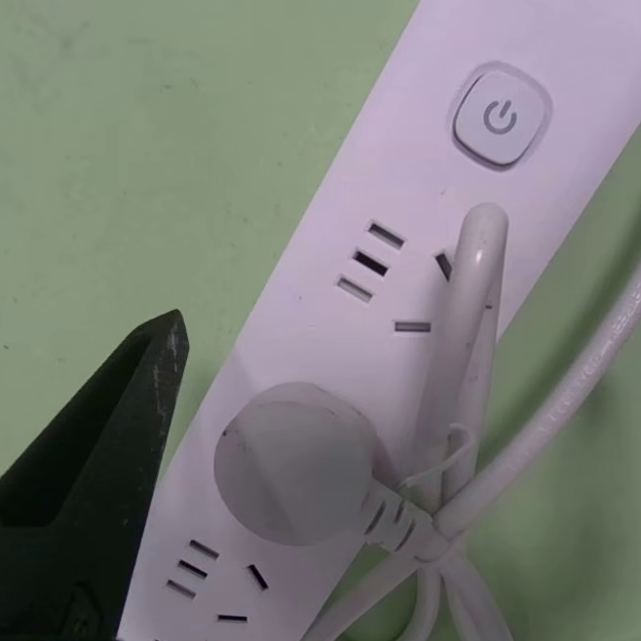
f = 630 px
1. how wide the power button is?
0.6 inches
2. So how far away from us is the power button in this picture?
4.6 inches
